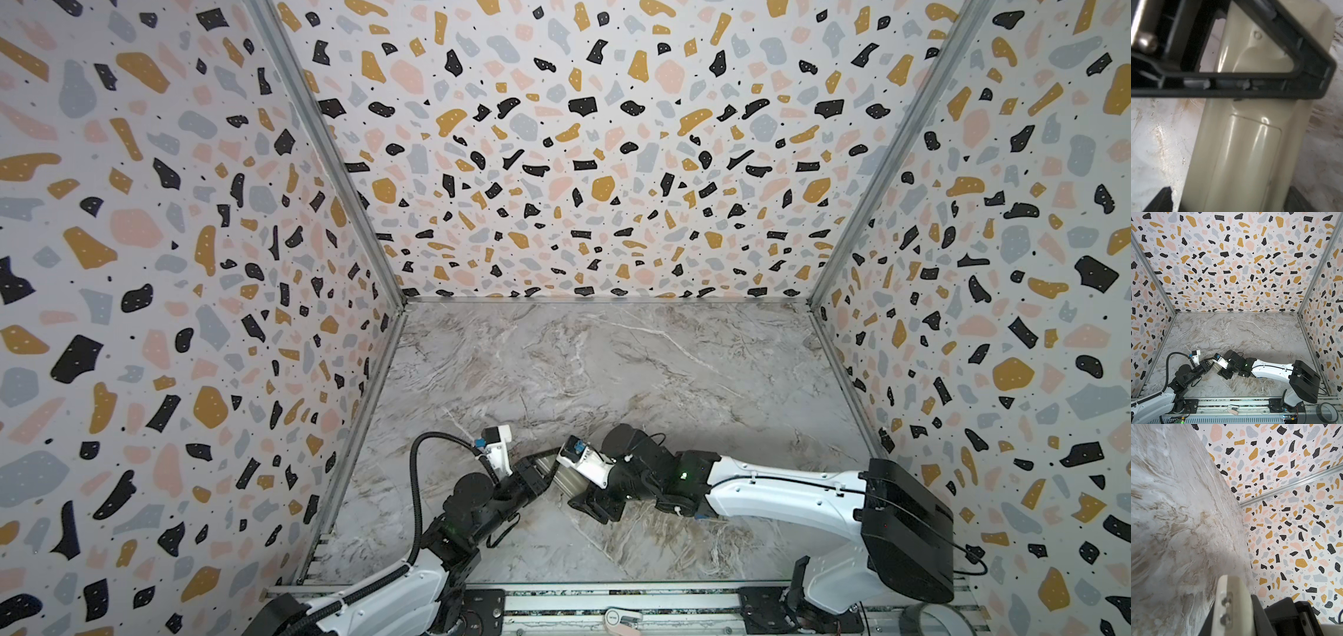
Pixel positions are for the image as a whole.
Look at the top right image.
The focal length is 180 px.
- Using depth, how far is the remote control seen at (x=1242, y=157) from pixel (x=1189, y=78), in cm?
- 3.8 cm
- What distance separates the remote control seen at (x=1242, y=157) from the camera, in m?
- 0.076 m
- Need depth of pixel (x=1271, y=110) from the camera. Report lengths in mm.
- 76 mm
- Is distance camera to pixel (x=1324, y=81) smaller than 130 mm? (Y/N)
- Y
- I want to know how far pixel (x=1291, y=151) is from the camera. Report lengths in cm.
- 8.2 cm
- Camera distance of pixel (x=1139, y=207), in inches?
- 7.6 in
